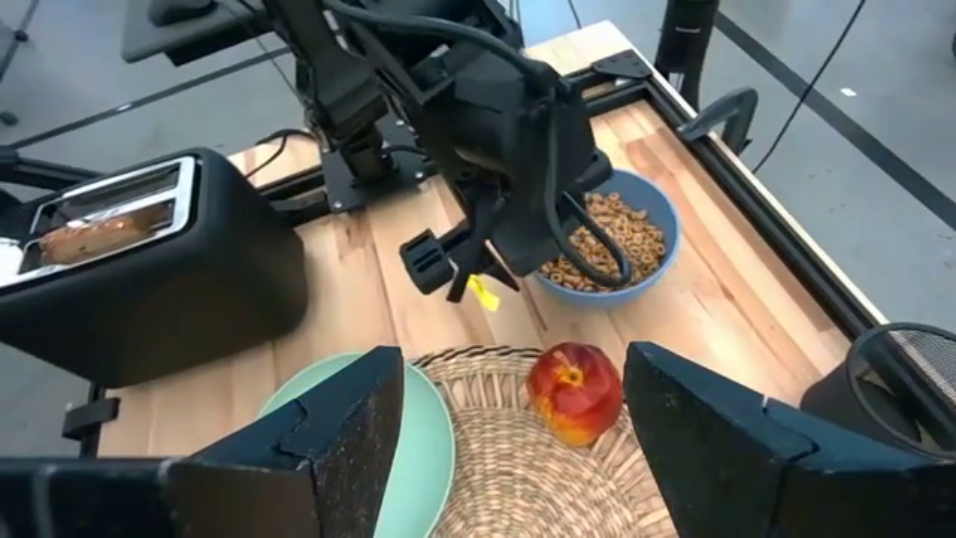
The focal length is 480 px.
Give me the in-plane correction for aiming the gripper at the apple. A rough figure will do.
Jog 6 centimeters to the right and 15 centimeters down.
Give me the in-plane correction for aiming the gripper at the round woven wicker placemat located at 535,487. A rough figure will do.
Jog 4 centimeters to the right and 26 centimeters down.
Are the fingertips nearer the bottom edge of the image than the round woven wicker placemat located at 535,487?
No.
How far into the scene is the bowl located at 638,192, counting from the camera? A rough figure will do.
About 48 centimeters.
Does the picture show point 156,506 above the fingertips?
No.
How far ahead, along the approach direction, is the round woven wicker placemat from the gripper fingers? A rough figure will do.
It's 22 centimeters.
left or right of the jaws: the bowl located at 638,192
Pretty sure it's right.
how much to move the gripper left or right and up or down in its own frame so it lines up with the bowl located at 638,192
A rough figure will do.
To center the bowl located at 638,192 on the tool axis, the gripper moves 15 centimeters to the right and 4 centimeters down.
